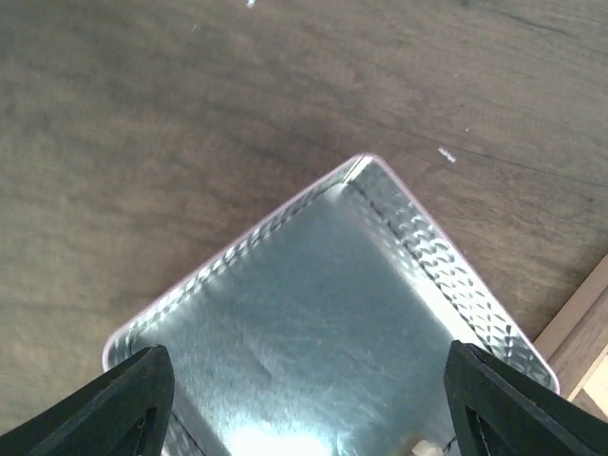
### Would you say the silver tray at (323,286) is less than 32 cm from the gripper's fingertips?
yes

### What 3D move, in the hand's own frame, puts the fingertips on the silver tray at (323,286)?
right by 0.9 cm, down by 5.8 cm, forward by 12.6 cm

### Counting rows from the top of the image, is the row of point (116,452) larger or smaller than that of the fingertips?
larger

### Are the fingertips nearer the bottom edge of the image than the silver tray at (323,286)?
yes

